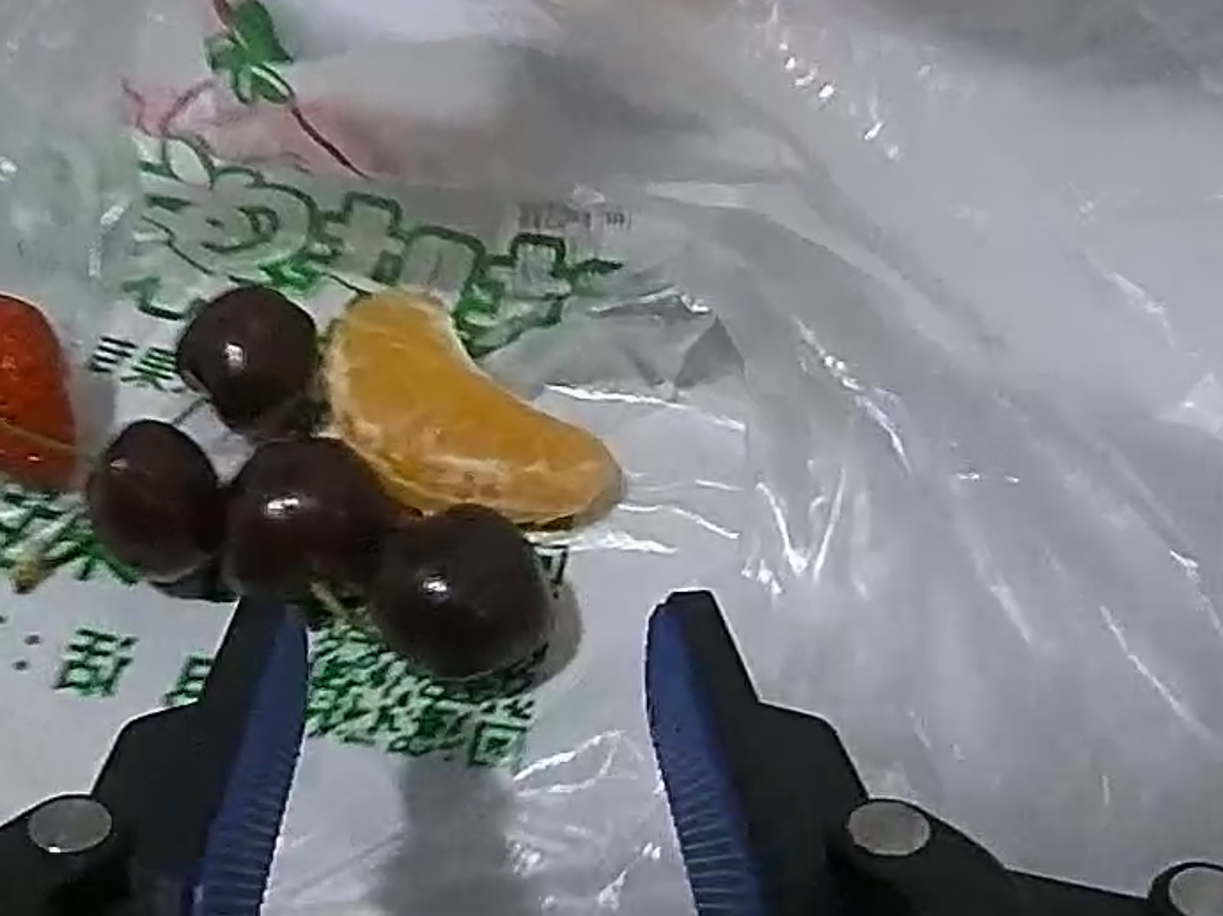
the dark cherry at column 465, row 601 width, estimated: 2.6 cm
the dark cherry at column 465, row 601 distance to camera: 15.4 cm
